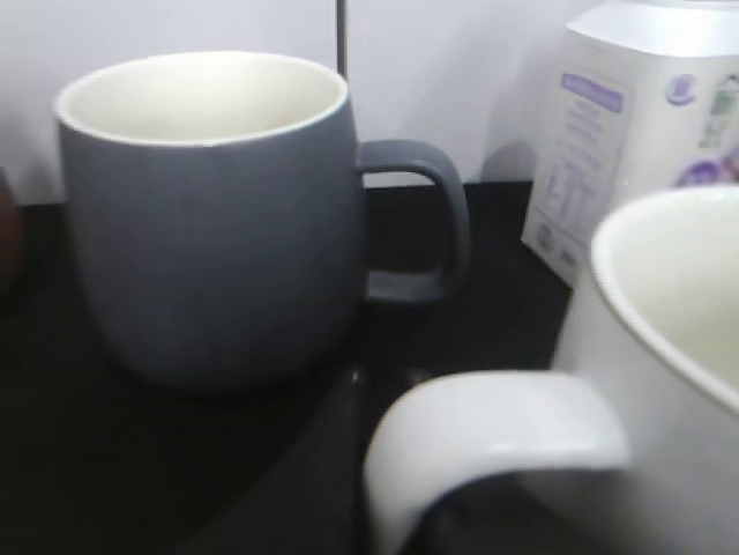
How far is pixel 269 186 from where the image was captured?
0.464ft

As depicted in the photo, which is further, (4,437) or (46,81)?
(46,81)

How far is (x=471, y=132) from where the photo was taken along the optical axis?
287mm

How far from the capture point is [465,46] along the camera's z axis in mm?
264

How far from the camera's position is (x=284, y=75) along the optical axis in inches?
7.49

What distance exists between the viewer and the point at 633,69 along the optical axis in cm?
18.2

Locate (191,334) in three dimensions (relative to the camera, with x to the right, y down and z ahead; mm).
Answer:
(-49, 21, 156)

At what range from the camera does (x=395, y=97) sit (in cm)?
27.2

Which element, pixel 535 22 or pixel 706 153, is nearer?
pixel 706 153

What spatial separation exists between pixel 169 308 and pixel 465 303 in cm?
11.1

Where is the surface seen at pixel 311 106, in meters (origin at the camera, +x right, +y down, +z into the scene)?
(-0.018, -0.048, 0.180)

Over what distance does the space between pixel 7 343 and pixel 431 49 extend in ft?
0.678

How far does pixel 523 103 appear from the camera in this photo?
0.283 meters

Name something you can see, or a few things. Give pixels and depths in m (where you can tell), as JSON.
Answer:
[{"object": "white cup", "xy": [647, 392]}, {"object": "grey mug", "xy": [207, 220], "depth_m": 0.140}]

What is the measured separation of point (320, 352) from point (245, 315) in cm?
3.3

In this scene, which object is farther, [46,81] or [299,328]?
[46,81]

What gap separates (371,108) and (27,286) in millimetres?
164

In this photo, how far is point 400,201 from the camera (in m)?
0.281
